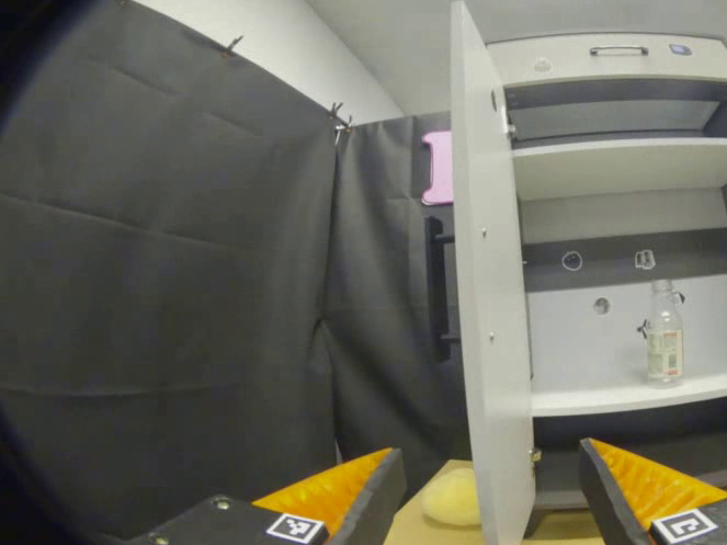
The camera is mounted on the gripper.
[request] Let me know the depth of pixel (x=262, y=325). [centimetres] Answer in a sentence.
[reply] Relative to the camera, pixel (x=262, y=325) sits at a depth of 97.2 centimetres.
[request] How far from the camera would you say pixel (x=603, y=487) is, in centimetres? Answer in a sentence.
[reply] The distance between the lens and pixel (x=603, y=487) is 8.5 centimetres.
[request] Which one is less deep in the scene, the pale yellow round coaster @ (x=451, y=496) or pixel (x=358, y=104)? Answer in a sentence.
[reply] Of the two, the pale yellow round coaster @ (x=451, y=496) and pixel (x=358, y=104), the one nearest the camera is the pale yellow round coaster @ (x=451, y=496).
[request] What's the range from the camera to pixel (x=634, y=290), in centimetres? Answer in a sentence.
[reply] The distance from the camera to pixel (x=634, y=290) is 60.2 centimetres.
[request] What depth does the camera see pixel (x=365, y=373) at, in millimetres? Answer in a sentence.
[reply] Pixel (x=365, y=373) lies at roughly 1099 millimetres from the camera.
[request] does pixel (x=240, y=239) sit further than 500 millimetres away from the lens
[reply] yes
